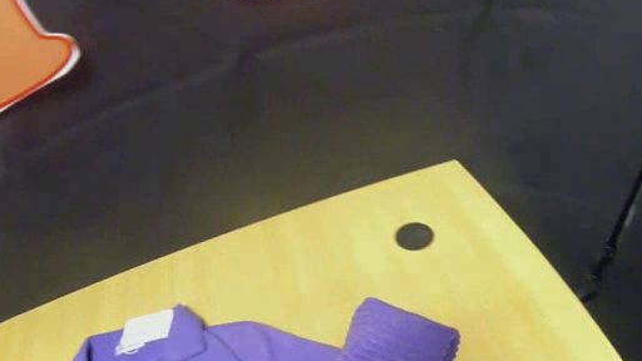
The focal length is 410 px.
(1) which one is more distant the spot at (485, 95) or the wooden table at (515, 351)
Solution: spot at (485, 95)
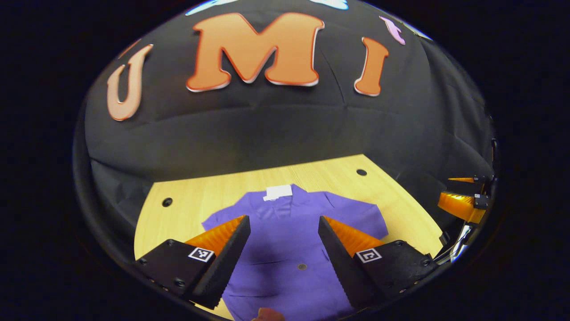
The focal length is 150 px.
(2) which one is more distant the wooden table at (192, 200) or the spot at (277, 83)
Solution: wooden table at (192, 200)
